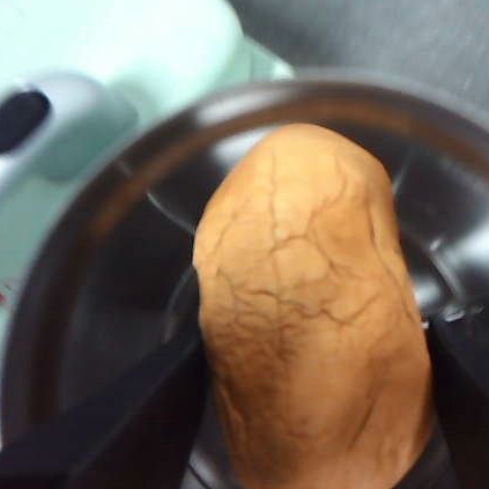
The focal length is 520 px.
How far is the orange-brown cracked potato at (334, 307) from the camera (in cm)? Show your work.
True span ~ 4.6 cm
Opposite edges: (203, 334), (412, 292)
Span in the image = sqrt((412 - 203)**2 + (334 - 292)**2) = 213 px
Distance from the camera = focal length * true span / span in the image = 520 * 4.6 / 213 = 11.2 cm
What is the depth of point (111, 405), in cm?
8.3
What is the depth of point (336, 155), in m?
0.117
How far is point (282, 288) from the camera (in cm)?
10.7
